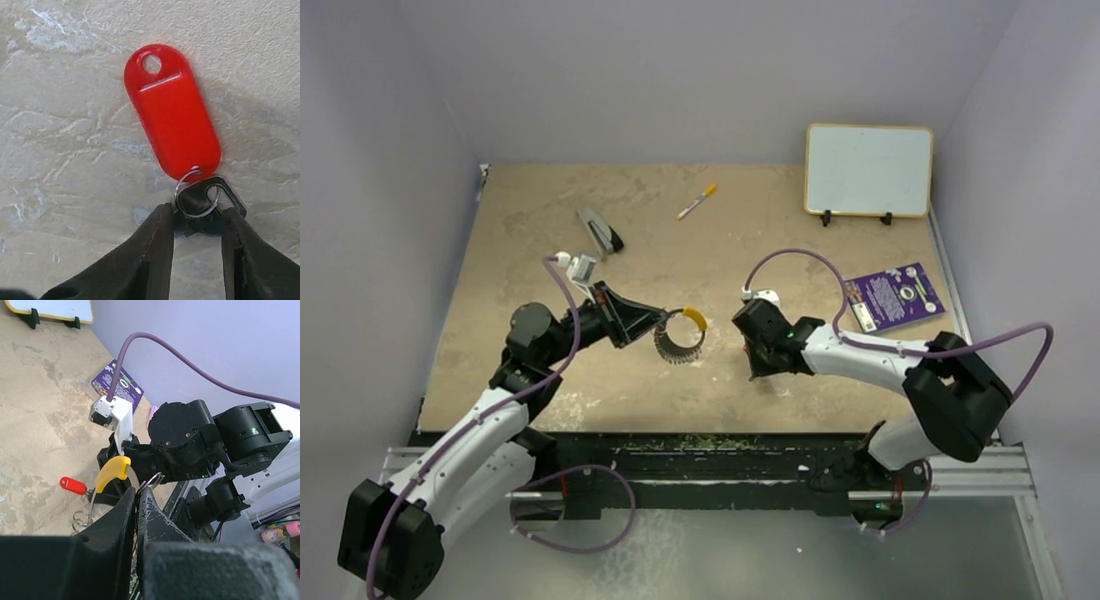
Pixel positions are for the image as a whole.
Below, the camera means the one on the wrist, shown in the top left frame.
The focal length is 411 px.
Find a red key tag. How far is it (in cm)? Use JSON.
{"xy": [171, 123], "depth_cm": 13.3}
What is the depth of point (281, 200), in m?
0.151
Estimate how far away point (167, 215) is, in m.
0.136
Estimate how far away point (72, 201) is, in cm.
15.3
